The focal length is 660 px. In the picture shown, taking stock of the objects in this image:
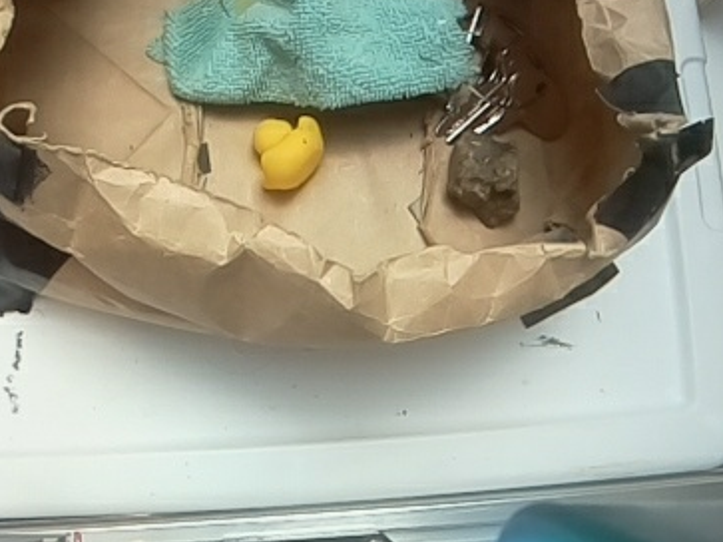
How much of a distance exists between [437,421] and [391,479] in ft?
0.107

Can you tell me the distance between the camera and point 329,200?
0.962ft

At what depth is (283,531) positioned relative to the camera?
27.8cm

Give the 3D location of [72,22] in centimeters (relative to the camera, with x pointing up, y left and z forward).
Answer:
(11.5, 12.9, 28.9)

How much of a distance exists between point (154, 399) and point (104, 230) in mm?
118

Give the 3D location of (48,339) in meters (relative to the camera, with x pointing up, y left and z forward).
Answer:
(-0.029, 0.136, 0.270)

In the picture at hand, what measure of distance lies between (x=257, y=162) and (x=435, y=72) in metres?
0.080

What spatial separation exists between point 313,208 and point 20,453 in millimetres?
168

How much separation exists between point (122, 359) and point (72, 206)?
0.113 m

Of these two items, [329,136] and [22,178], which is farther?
[329,136]

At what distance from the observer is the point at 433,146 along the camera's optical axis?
0.302m

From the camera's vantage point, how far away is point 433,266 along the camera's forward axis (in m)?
0.197

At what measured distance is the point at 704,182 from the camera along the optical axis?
1.096 ft

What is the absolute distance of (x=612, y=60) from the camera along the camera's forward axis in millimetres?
215

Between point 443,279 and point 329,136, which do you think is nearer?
point 443,279

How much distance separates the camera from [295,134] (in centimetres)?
28.2

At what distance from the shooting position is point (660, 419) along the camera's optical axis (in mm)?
316

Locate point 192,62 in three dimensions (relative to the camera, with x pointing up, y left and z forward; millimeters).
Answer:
(91, 72, 284)

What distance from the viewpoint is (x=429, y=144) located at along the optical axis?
30.2cm

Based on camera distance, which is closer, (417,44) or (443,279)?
(443,279)

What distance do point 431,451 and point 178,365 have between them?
11.7 cm
